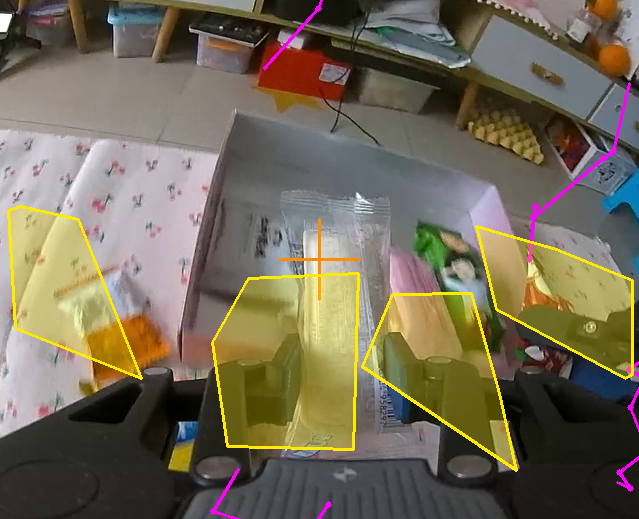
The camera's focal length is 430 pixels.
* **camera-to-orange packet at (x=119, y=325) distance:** 0.228 metres.
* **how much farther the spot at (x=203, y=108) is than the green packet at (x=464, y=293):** 0.636 metres.
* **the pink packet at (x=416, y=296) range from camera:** 0.251 metres.
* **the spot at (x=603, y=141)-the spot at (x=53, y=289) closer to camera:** The spot at (x=53, y=289).
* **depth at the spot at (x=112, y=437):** 0.065 metres.
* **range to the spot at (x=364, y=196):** 0.382 metres.
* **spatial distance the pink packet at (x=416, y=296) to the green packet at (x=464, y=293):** 0.048 metres.
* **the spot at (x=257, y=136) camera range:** 0.332 metres.
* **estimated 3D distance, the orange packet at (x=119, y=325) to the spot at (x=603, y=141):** 1.458 metres.
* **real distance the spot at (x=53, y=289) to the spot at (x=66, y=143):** 0.146 metres.
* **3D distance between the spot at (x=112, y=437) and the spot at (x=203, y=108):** 0.957 metres.
